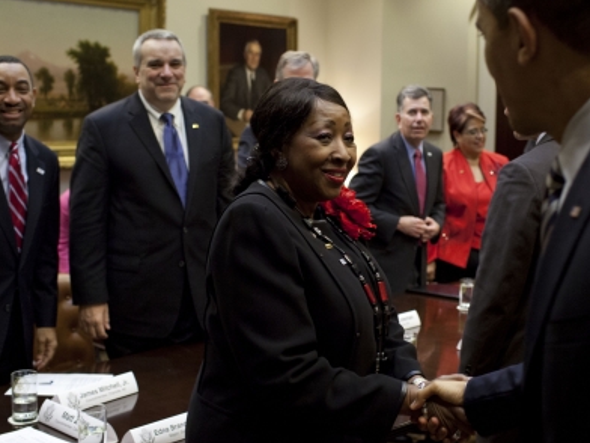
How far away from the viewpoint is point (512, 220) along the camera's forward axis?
89.1 inches

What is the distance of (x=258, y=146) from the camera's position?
202cm

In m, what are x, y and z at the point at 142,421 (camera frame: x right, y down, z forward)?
(-0.44, 0.58, 2.42)

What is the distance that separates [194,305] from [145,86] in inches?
38.9

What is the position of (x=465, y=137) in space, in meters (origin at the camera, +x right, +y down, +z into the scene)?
(1.20, -0.59, 5.71)

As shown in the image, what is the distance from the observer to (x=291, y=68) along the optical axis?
4.95 m

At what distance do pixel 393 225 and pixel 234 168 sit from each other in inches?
60.8

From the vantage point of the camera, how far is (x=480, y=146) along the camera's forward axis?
573 cm

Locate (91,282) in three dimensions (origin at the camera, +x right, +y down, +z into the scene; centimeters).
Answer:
(-84, 25, 342)

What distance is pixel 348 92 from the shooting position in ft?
28.9

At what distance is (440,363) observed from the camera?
3.01 metres

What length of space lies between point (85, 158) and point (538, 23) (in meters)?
2.65

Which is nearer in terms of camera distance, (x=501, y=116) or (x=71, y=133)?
(x=71, y=133)

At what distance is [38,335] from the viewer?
3468 millimetres

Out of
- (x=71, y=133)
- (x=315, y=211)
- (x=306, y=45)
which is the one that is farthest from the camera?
(x=306, y=45)

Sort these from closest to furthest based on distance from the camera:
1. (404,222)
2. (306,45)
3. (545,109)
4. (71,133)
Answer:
1. (545,109)
2. (404,222)
3. (71,133)
4. (306,45)

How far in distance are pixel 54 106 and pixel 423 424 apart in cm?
537

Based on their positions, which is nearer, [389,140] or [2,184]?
[2,184]

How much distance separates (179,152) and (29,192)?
2.14 ft

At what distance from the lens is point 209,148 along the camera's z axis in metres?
3.68

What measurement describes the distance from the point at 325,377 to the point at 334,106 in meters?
0.65

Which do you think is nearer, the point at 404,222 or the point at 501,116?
the point at 404,222

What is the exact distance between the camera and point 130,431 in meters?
2.21
